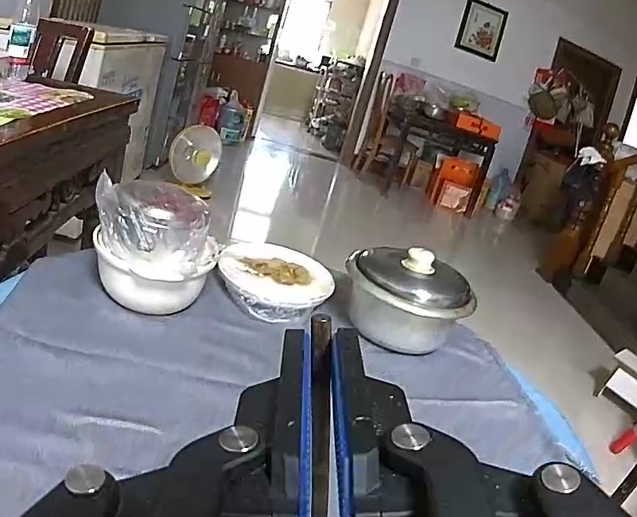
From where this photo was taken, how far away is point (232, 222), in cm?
267.1 centimeters
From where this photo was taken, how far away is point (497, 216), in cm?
462.1 centimeters
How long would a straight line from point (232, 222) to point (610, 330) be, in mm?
2284 millimeters
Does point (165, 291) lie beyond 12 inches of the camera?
Yes
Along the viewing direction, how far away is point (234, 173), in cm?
351.4 centimeters
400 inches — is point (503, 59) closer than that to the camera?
Yes
